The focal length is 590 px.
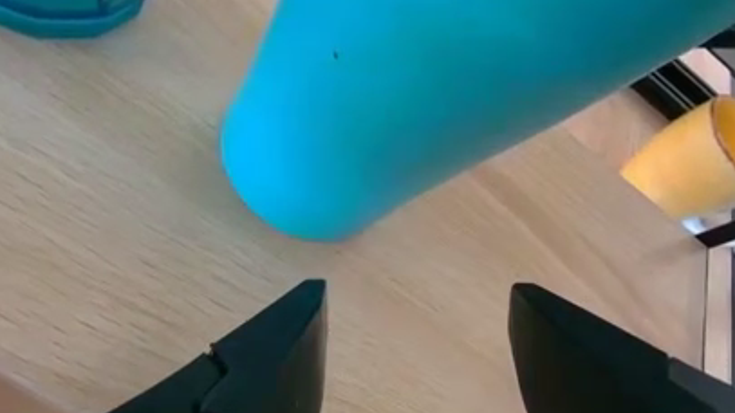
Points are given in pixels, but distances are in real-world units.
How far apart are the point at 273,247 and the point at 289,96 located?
54mm

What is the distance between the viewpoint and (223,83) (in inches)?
7.42

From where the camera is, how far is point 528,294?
0.10 m

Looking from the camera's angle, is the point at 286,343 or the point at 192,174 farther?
the point at 192,174

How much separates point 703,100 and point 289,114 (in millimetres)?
628

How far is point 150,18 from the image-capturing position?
0.18m

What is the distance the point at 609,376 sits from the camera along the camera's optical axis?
7.1 centimetres

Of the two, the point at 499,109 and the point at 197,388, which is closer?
the point at 197,388

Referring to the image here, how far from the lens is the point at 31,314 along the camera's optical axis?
13.8 centimetres

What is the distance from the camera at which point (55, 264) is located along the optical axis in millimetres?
144

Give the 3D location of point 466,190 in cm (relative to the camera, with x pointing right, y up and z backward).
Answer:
(3.8, 0.6, -22.5)

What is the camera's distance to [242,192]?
0.17m

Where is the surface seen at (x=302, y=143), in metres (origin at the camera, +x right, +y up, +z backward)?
(-0.016, 0.016, -0.145)

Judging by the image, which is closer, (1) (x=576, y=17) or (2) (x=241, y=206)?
(1) (x=576, y=17)

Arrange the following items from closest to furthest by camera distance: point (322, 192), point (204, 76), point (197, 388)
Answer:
point (197, 388), point (322, 192), point (204, 76)

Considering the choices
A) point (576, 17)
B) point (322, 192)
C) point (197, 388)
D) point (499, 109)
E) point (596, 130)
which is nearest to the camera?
point (197, 388)

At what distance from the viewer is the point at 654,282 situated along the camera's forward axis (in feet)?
0.86

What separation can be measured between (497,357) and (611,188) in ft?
0.38

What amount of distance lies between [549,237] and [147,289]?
158 millimetres

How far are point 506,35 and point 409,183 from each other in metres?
0.06

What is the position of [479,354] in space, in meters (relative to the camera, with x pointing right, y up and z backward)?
(0.038, -0.050, -0.199)

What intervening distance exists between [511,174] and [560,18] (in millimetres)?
156

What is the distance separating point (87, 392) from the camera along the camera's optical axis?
0.451ft
